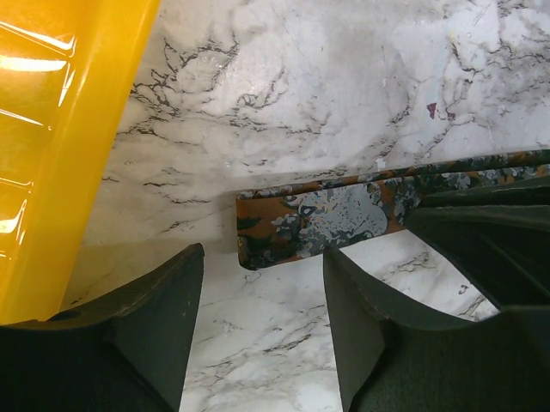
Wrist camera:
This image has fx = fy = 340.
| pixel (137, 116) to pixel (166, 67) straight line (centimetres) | 2.3 |
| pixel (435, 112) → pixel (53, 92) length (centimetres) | 19.1 |
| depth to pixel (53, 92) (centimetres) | 12.1 |
